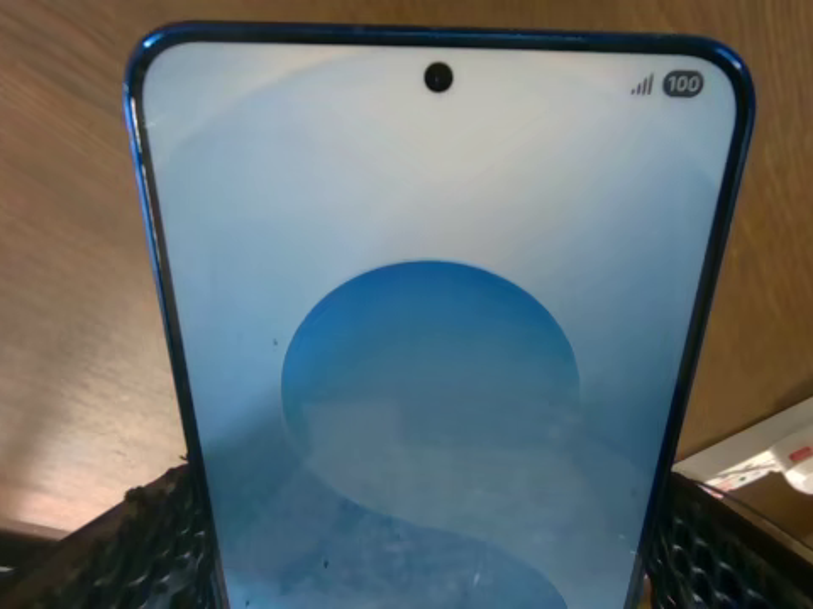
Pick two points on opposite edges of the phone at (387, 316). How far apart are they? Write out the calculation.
Actual size ~ 7.5 cm
Edges: (165, 316), (705, 316)
Size in the image = 705 - 165 = 540 px
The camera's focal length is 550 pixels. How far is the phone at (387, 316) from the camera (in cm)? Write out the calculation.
Distance from the camera = focal length * actual size / size in the image = 550 * 7.5 / 540 = 7.6 cm
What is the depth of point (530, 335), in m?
0.08
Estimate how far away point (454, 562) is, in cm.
9.1
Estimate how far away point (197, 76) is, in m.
0.07
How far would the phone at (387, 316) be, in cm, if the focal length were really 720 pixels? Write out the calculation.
Distance from the camera = focal length * actual size / size in the image = 720 * 7.5 / 540 = 10.0 cm
